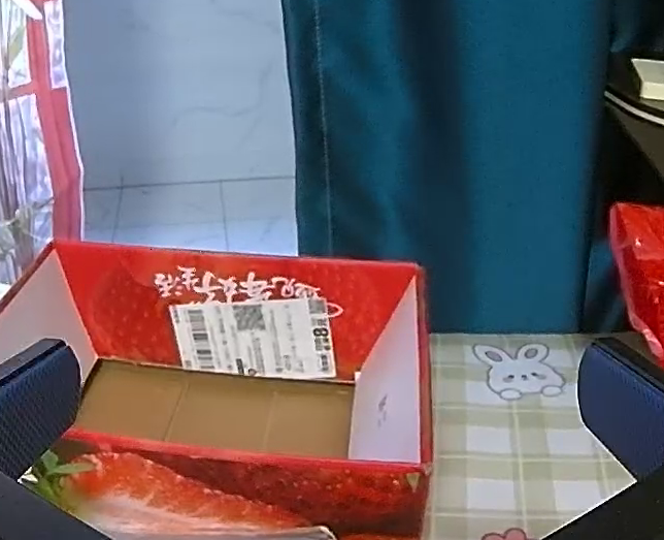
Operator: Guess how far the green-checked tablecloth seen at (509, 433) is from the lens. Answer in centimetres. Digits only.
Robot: 61.4
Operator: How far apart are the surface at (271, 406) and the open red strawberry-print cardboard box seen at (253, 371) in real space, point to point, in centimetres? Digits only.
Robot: 3.8
